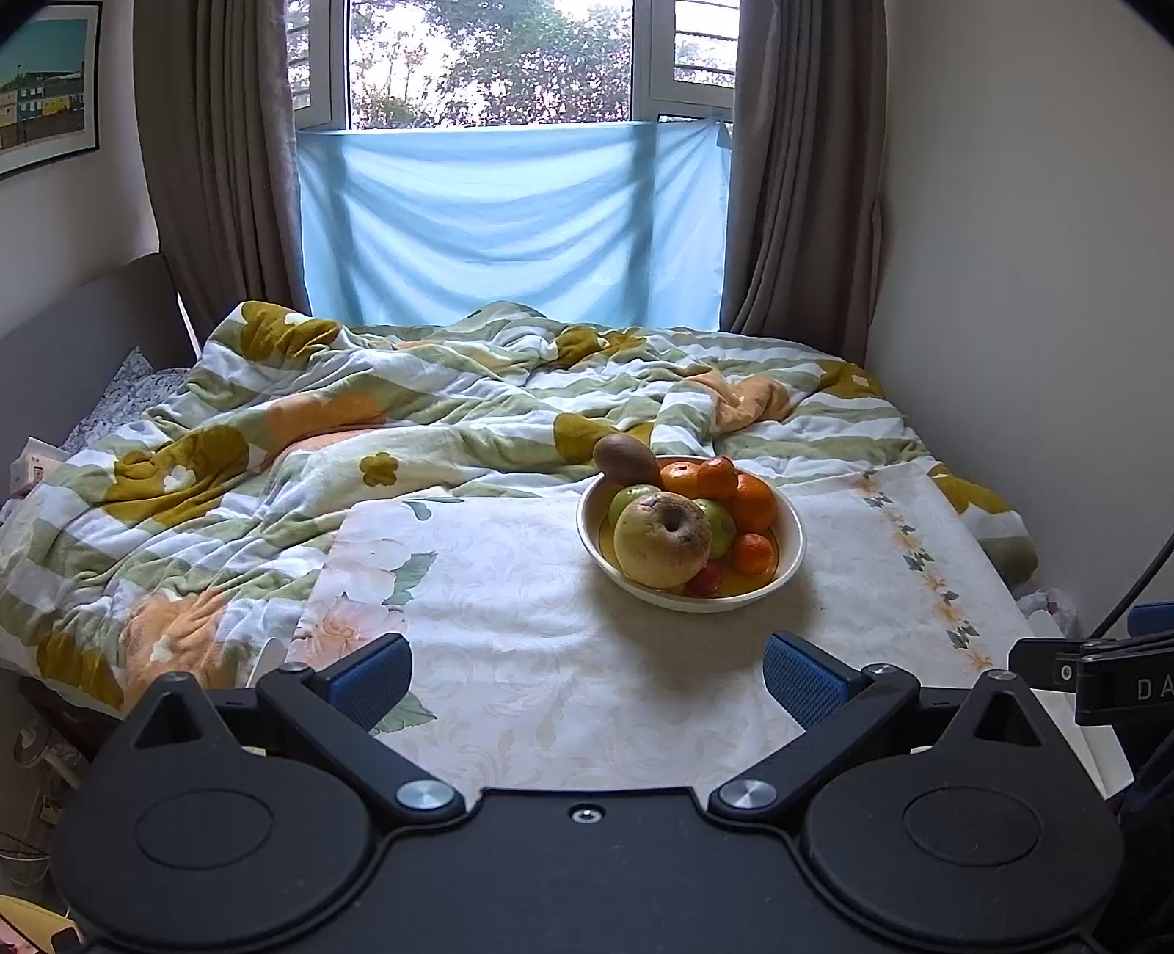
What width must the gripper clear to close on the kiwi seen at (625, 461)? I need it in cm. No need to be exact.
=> 5 cm.
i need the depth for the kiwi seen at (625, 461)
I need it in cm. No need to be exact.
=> 47 cm.
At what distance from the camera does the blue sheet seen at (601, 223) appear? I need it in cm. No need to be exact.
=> 146 cm.
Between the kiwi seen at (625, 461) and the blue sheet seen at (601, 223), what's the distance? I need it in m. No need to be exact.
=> 1.28 m.
